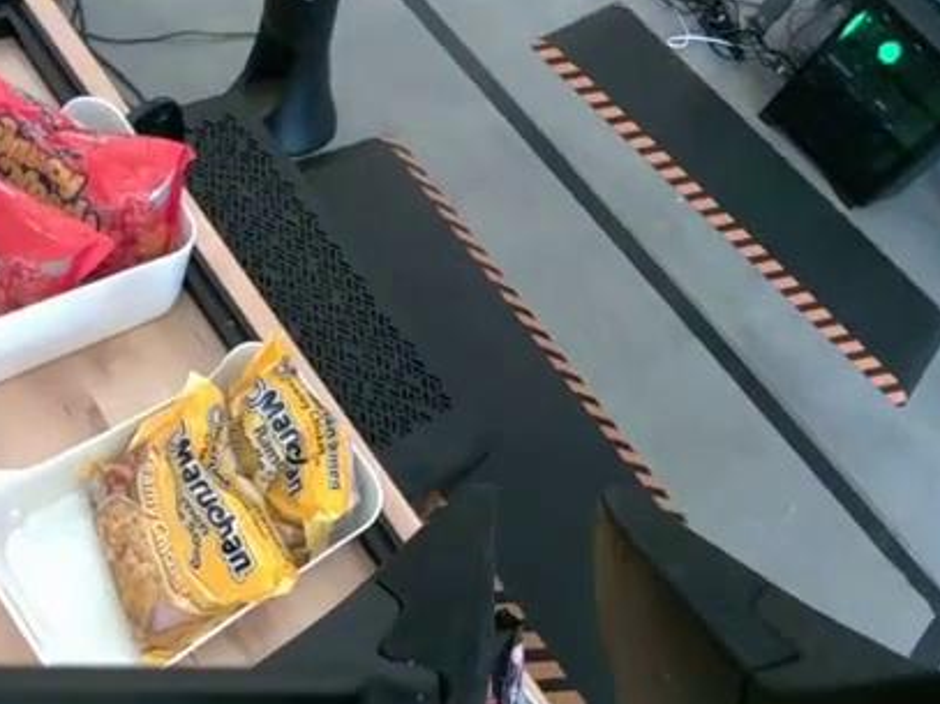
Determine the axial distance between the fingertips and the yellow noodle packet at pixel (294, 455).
11.8 in
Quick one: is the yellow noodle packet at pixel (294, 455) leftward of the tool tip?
yes
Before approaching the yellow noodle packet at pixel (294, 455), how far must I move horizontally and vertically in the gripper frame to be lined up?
left 4.7 in / down 5.3 in
